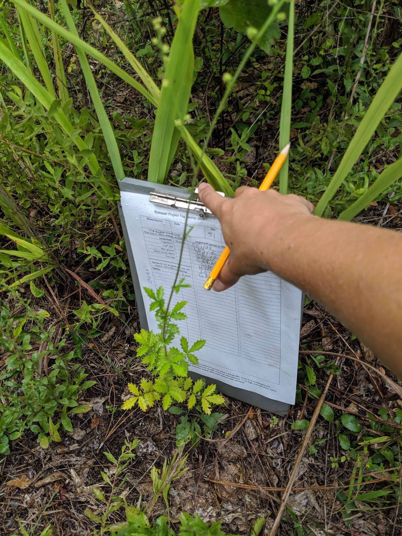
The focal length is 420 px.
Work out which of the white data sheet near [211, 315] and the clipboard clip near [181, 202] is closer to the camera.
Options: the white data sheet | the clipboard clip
the clipboard clip
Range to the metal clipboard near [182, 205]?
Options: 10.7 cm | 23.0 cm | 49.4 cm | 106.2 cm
49.4 cm
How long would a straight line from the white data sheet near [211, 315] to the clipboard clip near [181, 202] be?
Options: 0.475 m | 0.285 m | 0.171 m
0.171 m
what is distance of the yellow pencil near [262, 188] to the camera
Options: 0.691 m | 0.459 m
0.459 m
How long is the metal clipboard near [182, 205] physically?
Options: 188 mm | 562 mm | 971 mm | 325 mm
325 mm
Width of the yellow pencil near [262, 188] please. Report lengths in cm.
0.6 cm.
